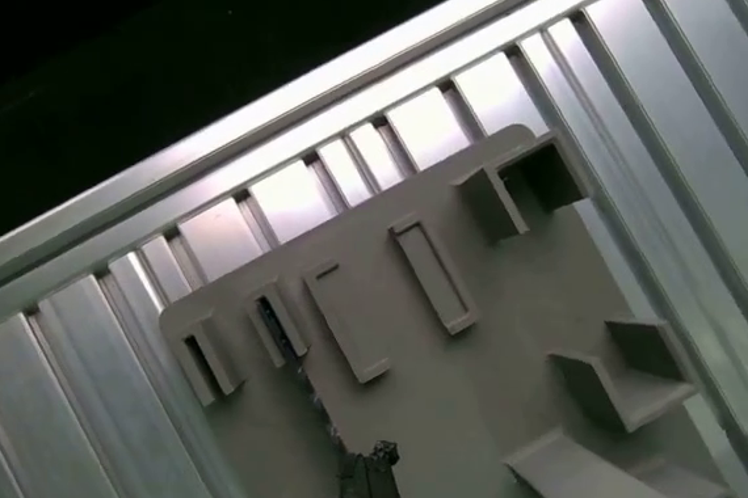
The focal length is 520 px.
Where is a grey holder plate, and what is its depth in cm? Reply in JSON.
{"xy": [425, 307], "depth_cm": 25.1}
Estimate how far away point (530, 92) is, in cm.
26.8
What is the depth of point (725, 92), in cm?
26.9
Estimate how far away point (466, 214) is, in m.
0.255
